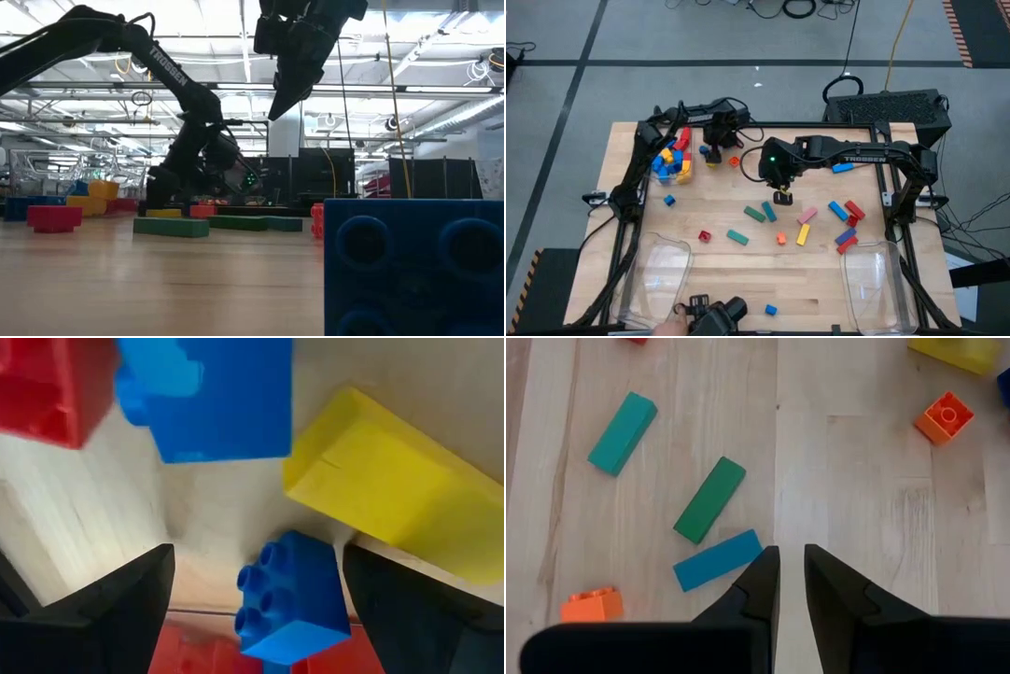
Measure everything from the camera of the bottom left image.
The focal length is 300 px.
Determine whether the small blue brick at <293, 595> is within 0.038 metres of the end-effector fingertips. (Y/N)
Y
